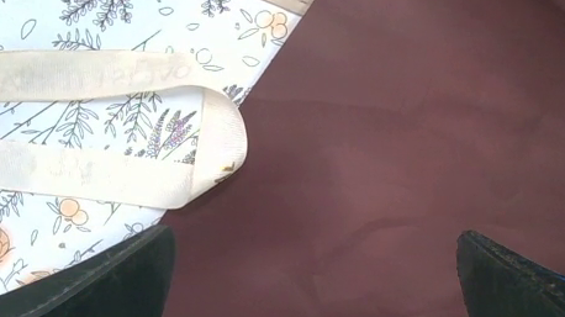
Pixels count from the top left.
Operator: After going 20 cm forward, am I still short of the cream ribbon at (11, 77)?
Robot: Nope
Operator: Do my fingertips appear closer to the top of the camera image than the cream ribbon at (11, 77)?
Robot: Nope.
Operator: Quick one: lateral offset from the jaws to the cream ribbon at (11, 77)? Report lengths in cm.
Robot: 15.4 cm to the left or so.
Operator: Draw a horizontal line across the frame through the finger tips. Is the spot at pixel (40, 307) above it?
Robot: Nope.
